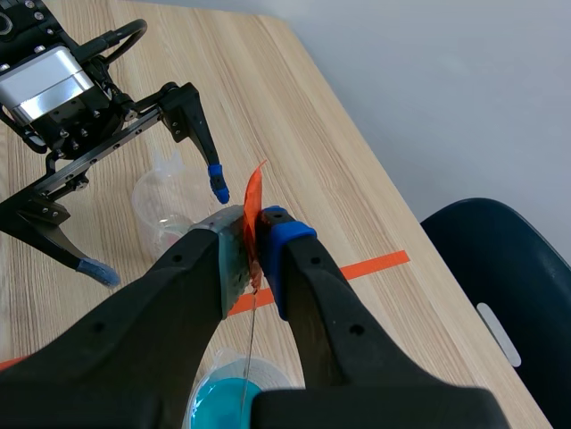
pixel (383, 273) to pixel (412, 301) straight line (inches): 2
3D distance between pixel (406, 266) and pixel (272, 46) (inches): 22
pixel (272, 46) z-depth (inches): 30
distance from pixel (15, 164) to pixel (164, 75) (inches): 11
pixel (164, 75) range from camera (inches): 24
